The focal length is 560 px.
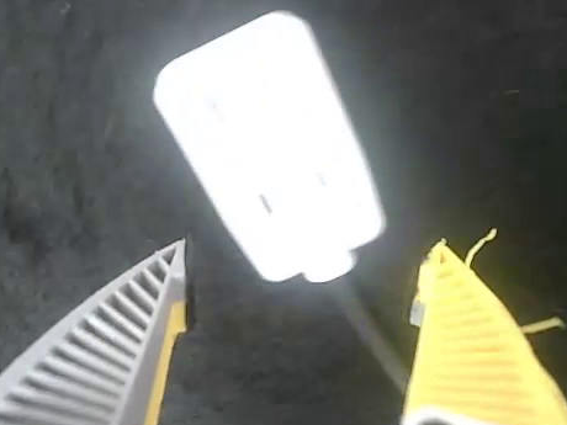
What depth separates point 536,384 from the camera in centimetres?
8.5

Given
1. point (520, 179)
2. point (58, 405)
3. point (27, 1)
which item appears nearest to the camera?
point (58, 405)

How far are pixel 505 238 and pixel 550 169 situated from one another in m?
0.019

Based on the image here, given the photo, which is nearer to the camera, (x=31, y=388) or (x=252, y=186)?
(x=31, y=388)

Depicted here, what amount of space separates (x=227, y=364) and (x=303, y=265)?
3.1 cm

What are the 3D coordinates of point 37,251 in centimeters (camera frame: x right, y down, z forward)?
(-5.7, 0.9, 12.7)

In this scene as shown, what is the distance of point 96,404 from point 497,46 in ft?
0.356

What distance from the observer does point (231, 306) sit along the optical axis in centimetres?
13.6

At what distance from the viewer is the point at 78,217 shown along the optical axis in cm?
12.6

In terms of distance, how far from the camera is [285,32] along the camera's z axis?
121 mm

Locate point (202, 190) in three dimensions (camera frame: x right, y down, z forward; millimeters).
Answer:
(-19, -5, 128)

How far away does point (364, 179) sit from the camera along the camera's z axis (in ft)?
0.430

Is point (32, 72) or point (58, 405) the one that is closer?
point (58, 405)

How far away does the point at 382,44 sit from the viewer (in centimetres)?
12.4

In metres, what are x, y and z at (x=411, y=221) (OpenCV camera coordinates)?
(0.030, 0.002, 0.135)

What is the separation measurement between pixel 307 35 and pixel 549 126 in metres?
0.060

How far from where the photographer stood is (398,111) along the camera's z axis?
0.128 m

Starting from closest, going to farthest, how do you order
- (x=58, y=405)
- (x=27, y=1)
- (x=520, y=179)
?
(x=58, y=405) < (x=27, y=1) < (x=520, y=179)

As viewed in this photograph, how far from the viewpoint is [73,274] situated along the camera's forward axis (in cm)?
13.0

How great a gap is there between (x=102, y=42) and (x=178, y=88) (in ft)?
0.061

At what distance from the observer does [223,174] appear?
0.127 m

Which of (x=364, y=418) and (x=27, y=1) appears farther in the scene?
(x=364, y=418)

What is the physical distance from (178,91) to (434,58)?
0.058 metres
